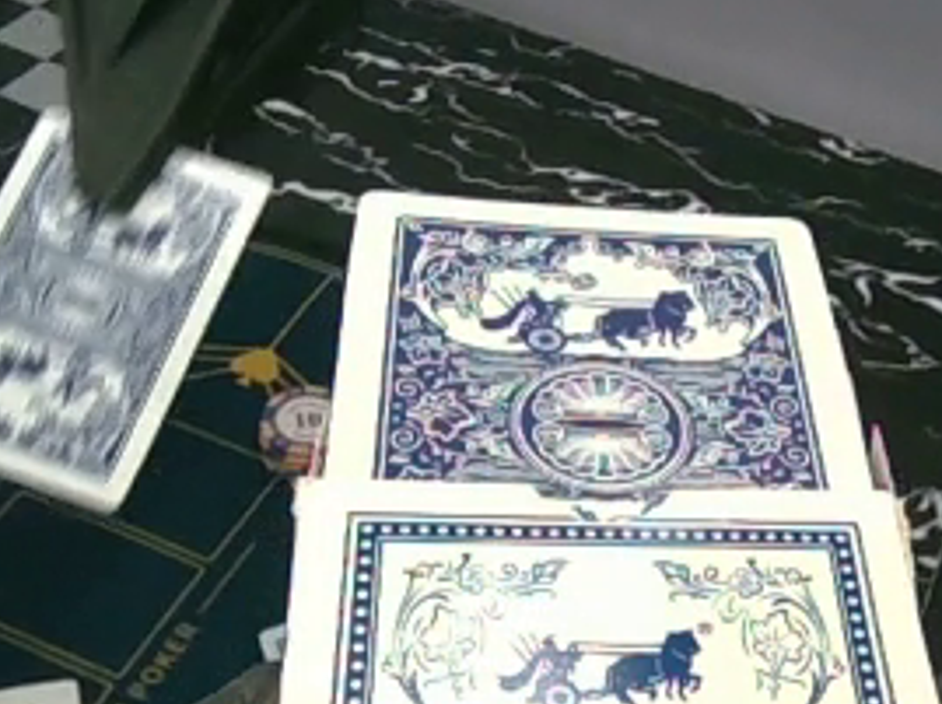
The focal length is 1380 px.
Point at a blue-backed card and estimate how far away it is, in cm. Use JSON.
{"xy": [576, 352], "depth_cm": 16.9}
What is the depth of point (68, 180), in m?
0.334
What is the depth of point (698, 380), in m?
0.167
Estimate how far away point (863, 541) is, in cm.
14.7
